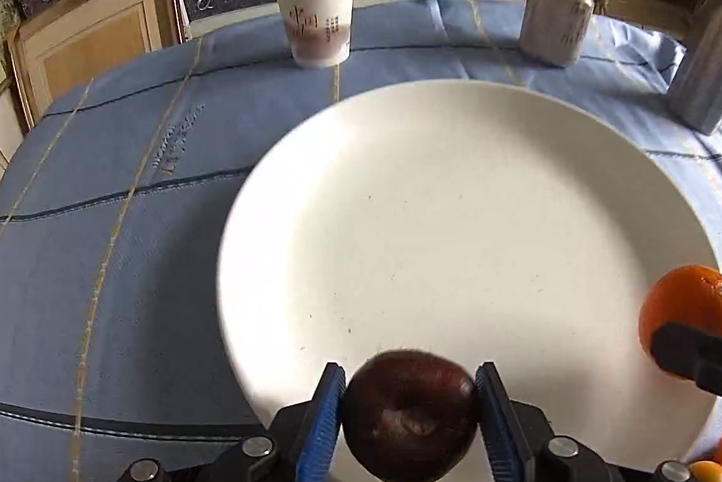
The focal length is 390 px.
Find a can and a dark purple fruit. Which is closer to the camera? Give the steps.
Can: at (557, 17), depth: about 28.0 cm
Dark purple fruit: at (409, 418), depth: about 10.2 cm
Depths: 10.2 < 28.0
Closer: dark purple fruit
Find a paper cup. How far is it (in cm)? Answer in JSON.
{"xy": [317, 17], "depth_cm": 25.9}
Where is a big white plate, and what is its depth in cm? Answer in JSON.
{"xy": [453, 216], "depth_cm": 20.7}
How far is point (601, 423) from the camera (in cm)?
14.8
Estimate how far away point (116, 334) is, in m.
0.170
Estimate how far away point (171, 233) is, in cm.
20.6
